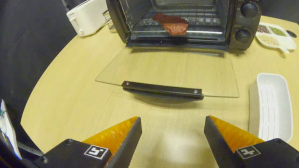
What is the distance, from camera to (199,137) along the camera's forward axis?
19.1 cm

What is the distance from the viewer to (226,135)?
0.311 feet

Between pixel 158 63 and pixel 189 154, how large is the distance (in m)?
0.25

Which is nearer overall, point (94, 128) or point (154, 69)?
point (94, 128)

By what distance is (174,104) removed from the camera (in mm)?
248

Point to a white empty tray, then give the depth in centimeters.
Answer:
(270, 107), 16.6 centimeters

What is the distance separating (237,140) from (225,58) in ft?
0.87

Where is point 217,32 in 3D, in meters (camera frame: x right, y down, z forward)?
(0.174, -0.152, 0.283)

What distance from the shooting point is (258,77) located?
0.597ft

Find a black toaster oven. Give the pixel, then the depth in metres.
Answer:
(184, 14), 0.365 metres

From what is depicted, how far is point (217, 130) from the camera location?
0.349ft

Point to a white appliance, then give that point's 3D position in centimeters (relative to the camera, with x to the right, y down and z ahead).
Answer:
[87,14], at (-28.4, -31.7, 44.5)

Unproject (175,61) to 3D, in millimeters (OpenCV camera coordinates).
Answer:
(64, -65, 321)

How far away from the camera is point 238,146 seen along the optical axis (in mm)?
73

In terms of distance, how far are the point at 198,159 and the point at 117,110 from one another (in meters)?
0.19

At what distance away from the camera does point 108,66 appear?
37.1 cm

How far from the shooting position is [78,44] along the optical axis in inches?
21.16

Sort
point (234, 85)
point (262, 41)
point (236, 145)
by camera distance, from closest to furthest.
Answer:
1. point (236, 145)
2. point (234, 85)
3. point (262, 41)

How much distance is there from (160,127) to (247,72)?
235mm

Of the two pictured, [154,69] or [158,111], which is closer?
[158,111]
